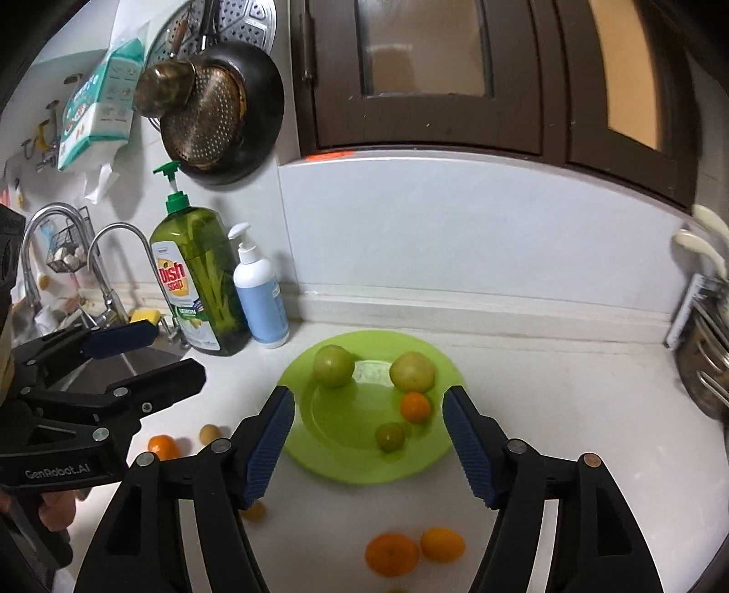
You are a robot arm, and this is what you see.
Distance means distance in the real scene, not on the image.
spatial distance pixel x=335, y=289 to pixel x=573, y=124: 465 millimeters
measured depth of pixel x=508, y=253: 344 millimeters
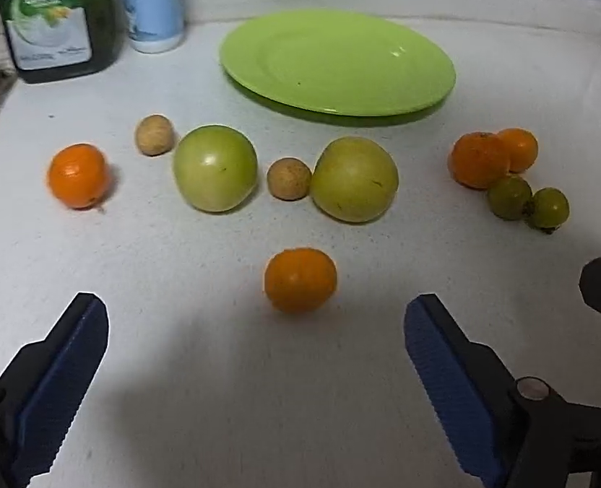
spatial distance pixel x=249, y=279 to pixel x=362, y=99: 192 millimeters
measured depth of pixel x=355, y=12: 500 millimeters
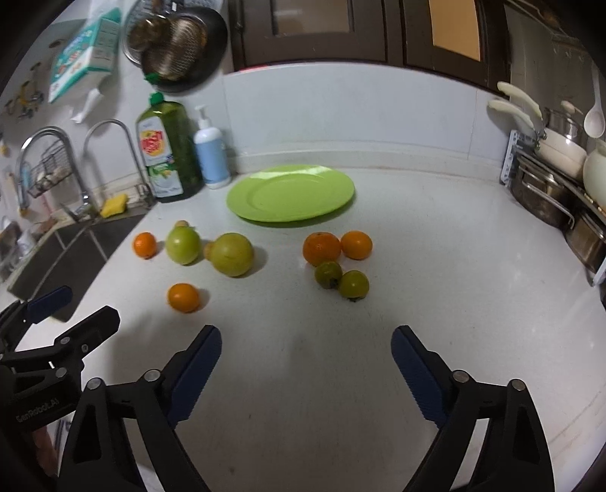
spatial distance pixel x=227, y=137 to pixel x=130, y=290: 402 millimeters
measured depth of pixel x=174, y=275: 274 millimeters
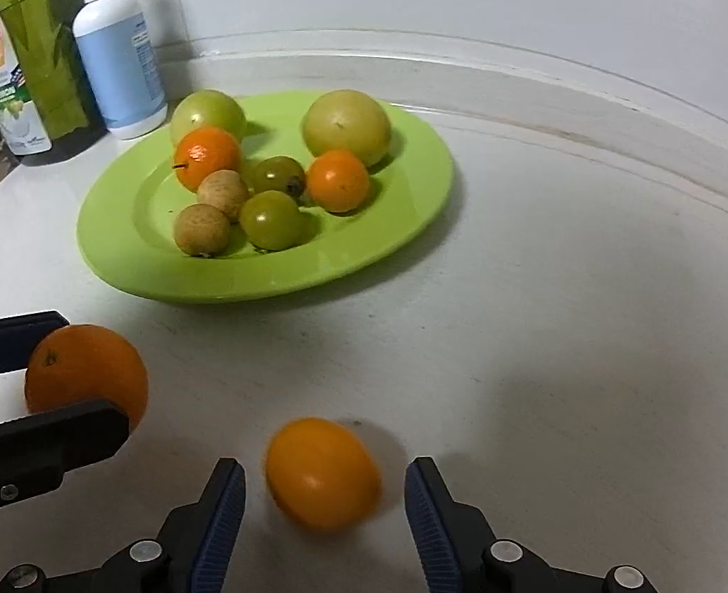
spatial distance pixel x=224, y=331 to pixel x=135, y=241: 80 millimeters
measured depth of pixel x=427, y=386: 162 millimeters
